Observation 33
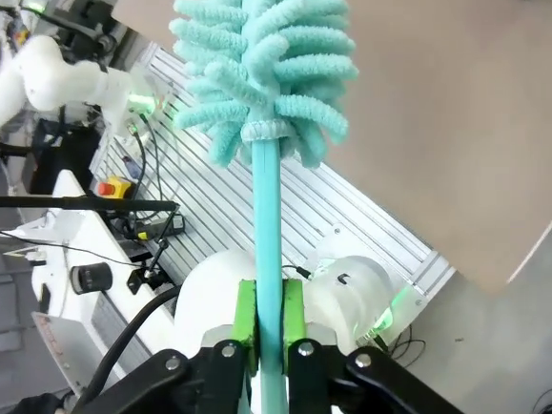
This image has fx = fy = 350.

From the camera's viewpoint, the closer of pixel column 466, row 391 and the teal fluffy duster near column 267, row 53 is the teal fluffy duster near column 267, row 53.
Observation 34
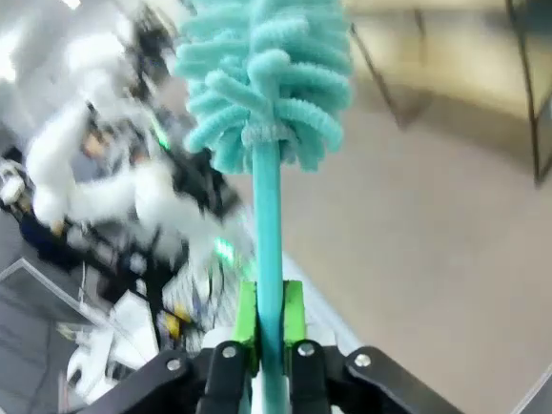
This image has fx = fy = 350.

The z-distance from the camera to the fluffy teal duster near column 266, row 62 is 10 centimetres.
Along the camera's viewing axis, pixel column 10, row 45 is 277 centimetres out.
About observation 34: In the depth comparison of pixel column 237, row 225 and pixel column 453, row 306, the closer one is pixel column 453, row 306.
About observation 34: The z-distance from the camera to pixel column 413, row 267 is 60 centimetres.
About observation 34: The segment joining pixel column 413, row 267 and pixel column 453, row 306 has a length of 11 centimetres.
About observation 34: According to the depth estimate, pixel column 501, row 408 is 36 centimetres from the camera.
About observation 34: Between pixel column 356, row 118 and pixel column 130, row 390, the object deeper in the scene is pixel column 356, row 118.
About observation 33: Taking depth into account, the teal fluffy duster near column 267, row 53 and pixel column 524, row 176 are 45 centimetres apart.
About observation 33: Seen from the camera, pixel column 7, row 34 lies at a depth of 179 centimetres.
